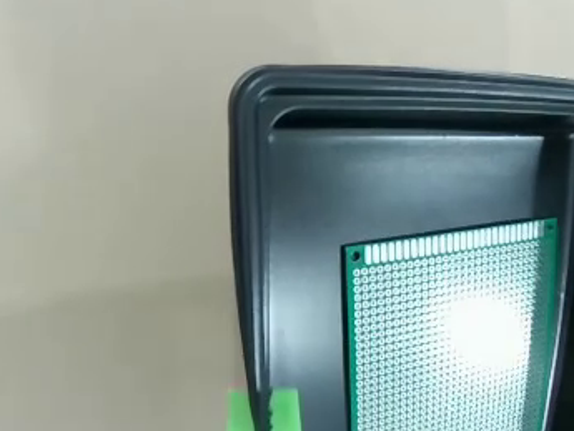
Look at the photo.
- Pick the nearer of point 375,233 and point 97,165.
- point 375,233
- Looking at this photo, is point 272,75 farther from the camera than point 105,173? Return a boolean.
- false
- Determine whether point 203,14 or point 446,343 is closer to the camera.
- point 446,343
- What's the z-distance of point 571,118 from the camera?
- 16.4 cm
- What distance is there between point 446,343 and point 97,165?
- 13.9 cm
